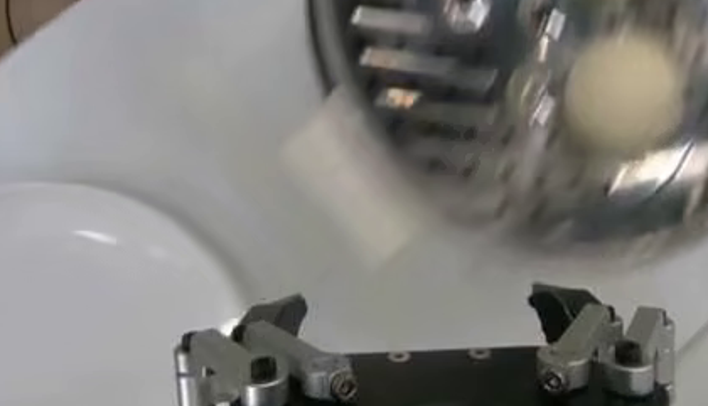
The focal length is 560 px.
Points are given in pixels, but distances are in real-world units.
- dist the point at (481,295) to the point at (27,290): 38.6 cm.
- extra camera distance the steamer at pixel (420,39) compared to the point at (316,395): 18.3 cm.
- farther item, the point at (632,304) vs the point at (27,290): The point at (632,304).
